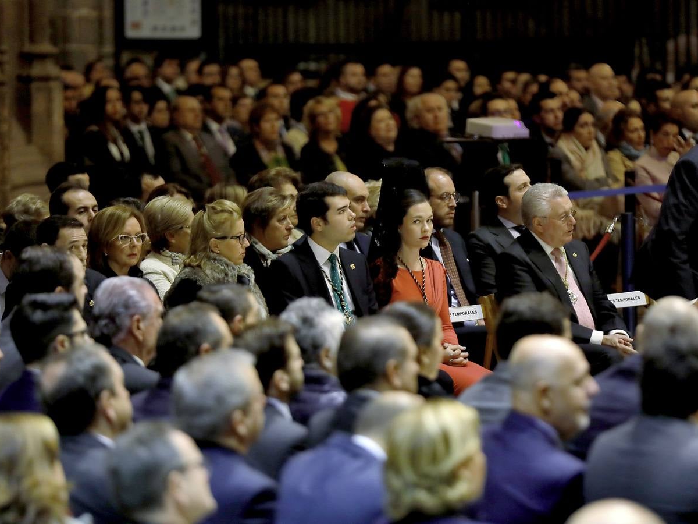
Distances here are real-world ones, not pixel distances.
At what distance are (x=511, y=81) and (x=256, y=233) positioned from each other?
554 inches

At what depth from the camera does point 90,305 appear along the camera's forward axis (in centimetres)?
1033

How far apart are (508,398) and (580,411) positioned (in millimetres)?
766

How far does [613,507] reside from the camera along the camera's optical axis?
453 centimetres

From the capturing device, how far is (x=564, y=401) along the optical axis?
6.43 m

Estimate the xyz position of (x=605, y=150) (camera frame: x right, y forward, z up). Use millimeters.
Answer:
(1943, 19564, 843)

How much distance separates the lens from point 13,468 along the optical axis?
5.37m

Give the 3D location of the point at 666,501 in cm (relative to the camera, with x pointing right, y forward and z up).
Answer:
(70, 572, -53)

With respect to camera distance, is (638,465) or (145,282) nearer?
(638,465)

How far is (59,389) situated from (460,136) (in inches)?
505

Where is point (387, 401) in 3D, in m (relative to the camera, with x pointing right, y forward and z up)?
(0.09, 6.02, -0.32)

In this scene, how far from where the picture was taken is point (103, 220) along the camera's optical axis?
11.1 metres

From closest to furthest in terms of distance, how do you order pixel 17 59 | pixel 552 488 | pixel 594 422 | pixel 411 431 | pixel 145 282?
1. pixel 411 431
2. pixel 552 488
3. pixel 594 422
4. pixel 145 282
5. pixel 17 59

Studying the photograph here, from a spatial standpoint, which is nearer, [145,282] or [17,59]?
[145,282]

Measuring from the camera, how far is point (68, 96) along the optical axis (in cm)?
2061

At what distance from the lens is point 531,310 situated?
25.6 feet

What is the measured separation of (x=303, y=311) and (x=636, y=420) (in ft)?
7.73

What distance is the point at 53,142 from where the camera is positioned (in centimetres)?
1886

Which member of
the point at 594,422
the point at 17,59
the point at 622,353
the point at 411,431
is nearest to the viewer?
the point at 411,431

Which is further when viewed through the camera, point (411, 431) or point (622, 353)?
point (622, 353)

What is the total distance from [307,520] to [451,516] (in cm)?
84

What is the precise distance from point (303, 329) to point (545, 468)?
6.82 feet

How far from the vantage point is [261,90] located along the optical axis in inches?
897
